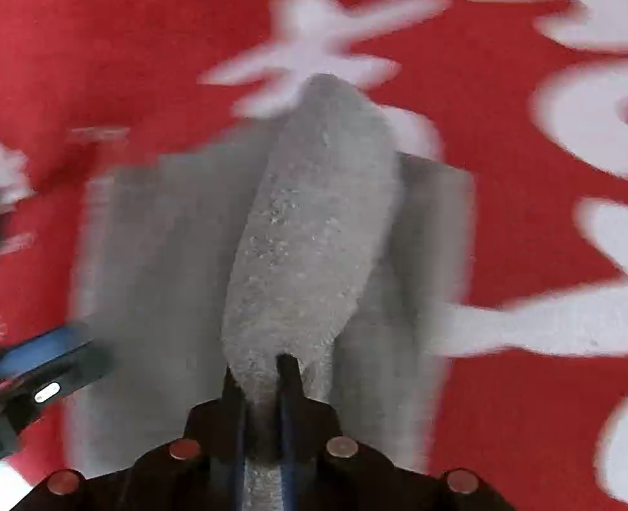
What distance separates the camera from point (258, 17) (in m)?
0.26

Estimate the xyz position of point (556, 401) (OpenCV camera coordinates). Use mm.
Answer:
(101, 57, 133)

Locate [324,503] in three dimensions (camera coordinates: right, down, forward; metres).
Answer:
(0.004, 0.049, 0.068)

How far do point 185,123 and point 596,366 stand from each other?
0.34m

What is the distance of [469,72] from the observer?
0.632 feet

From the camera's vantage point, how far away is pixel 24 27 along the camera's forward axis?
0.23 metres

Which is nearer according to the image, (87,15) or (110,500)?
(110,500)

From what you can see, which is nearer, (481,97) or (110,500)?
(110,500)

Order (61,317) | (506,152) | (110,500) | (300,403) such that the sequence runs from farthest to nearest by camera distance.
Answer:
(61,317), (506,152), (300,403), (110,500)

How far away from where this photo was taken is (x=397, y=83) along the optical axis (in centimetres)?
21.5

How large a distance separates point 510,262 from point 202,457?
143 mm

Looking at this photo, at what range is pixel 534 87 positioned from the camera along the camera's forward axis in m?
0.17

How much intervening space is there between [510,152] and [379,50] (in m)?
0.11

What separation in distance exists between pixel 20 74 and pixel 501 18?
412 mm

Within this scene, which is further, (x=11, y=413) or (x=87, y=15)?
(x=87, y=15)

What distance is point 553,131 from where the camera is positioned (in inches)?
6.37

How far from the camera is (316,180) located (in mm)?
145

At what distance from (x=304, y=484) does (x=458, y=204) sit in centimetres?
14.1

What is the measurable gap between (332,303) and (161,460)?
0.09 m

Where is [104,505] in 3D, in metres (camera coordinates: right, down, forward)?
(-0.040, 0.050, 0.059)

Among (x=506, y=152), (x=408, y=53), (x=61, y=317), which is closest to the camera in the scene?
(x=506, y=152)

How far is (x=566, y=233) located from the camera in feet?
0.49

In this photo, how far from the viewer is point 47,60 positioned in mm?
266
